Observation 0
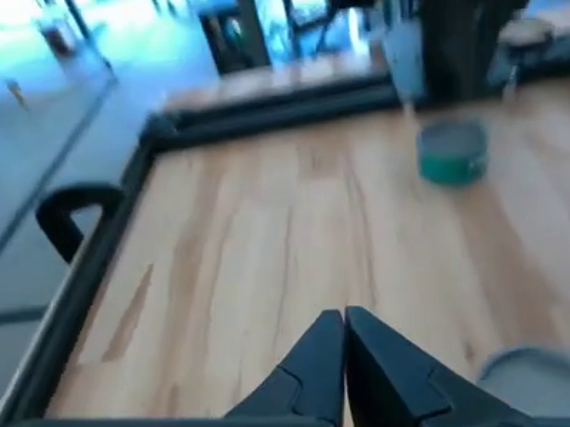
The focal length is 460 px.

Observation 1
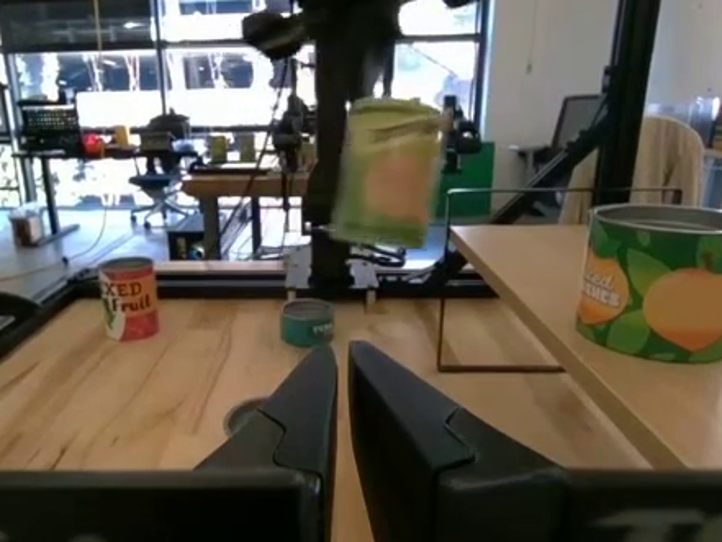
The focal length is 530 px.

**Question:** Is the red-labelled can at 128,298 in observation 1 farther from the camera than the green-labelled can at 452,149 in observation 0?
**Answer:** Yes.

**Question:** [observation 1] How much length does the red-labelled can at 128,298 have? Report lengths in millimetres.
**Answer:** 96 millimeters.

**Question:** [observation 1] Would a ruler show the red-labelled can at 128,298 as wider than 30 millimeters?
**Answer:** Yes.

